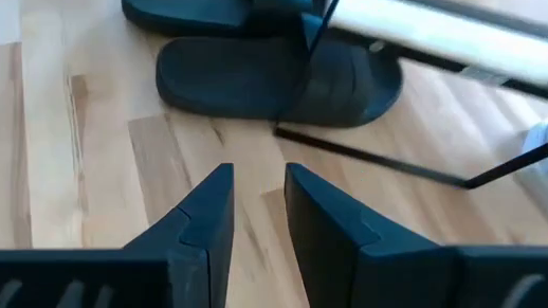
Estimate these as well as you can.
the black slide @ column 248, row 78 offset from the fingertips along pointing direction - 9.3 inches
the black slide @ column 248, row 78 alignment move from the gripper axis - right by 0.2 inches, then down by 1.0 inches
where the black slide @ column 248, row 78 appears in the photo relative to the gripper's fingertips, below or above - above
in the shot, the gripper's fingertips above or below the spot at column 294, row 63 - below
